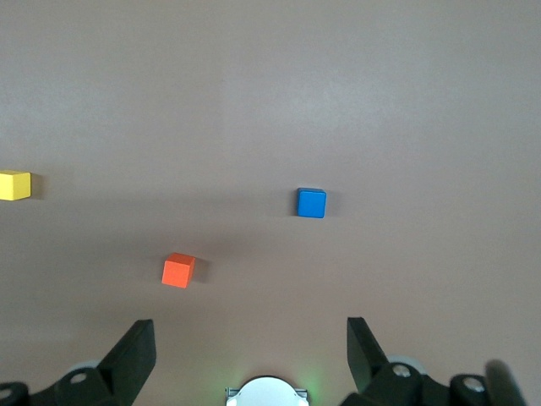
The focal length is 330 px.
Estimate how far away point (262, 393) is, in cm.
70.3
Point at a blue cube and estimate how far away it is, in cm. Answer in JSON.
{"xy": [311, 204], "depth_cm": 61.4}
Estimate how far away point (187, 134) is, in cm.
64.0
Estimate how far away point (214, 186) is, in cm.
65.8
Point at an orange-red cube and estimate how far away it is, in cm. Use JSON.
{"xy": [178, 270], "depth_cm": 64.2}
